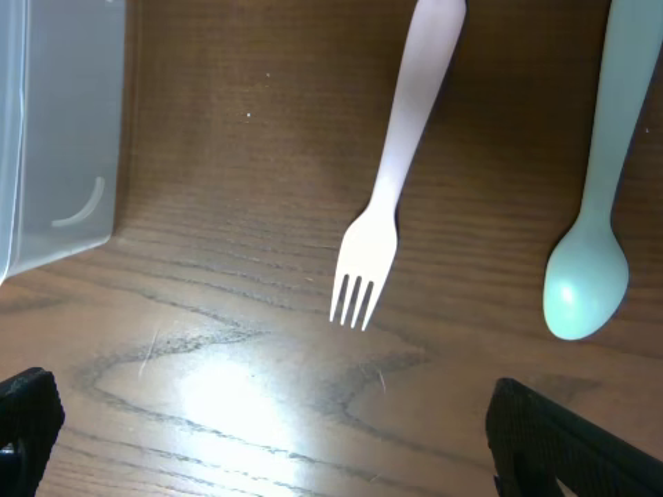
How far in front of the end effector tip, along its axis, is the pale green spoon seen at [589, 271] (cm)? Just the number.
10.5
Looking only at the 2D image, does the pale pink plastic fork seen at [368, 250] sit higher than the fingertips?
yes
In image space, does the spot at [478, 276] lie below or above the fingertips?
above
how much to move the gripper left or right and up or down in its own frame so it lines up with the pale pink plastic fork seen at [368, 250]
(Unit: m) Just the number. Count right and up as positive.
(0.048, -0.021)
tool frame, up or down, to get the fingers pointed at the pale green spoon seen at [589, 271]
down
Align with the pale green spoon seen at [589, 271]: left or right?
right
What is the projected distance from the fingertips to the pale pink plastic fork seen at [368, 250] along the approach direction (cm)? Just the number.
12.6
